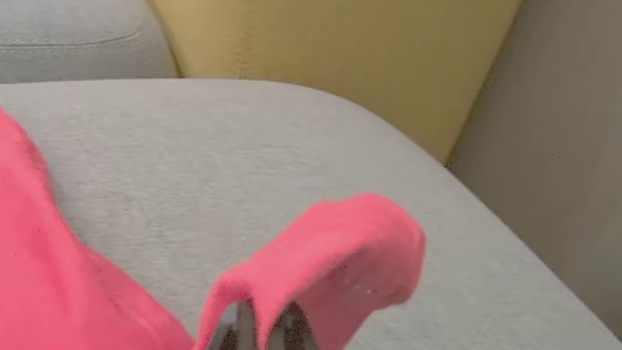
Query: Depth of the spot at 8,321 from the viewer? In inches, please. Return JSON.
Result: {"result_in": 7.0}
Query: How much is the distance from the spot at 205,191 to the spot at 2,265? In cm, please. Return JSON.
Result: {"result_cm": 9.9}
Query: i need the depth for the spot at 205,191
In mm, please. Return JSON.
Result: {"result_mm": 269}
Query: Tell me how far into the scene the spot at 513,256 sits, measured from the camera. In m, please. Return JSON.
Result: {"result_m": 0.306}
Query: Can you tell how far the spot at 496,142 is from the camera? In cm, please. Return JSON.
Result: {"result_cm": 65.2}
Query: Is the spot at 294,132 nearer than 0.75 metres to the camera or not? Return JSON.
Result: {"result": true}
